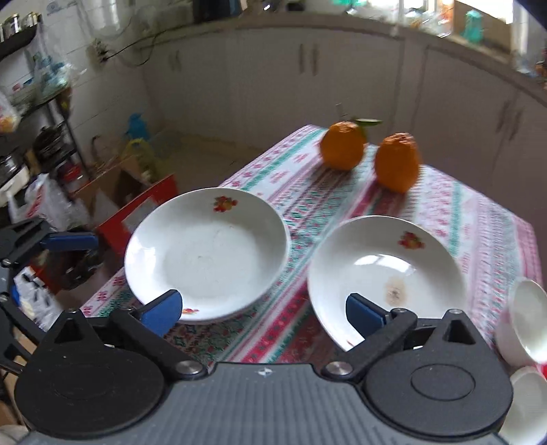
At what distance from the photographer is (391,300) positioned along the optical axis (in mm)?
245

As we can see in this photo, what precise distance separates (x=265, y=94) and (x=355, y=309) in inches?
47.21

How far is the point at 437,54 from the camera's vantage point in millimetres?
553

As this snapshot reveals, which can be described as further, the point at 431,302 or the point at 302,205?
the point at 302,205

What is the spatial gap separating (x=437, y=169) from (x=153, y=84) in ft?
5.73

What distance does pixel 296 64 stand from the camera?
89.5 centimetres

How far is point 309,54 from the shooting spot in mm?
836

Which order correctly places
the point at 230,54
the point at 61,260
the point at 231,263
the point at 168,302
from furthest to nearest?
the point at 230,54 > the point at 61,260 > the point at 231,263 > the point at 168,302

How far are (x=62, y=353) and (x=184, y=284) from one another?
22.2cm

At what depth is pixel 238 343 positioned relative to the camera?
22.7 centimetres

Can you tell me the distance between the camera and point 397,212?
337mm

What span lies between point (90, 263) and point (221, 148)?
41.50 inches

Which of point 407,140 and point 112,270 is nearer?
point 407,140

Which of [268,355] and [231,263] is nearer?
[268,355]

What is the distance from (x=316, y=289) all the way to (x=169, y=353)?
0.612 feet

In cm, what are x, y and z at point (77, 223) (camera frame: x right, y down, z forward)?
(-81.3, -5.0, 88.9)

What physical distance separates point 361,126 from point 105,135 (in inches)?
64.33

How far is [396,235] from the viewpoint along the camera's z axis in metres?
0.28

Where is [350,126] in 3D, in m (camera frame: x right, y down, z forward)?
(0.136, -0.171, 0.362)

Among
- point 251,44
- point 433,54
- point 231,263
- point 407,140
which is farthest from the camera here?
point 251,44

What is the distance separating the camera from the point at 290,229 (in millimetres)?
322

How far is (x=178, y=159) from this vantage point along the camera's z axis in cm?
156.8

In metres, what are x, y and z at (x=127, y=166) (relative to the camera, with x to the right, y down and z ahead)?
(-0.582, -0.288, 0.937)
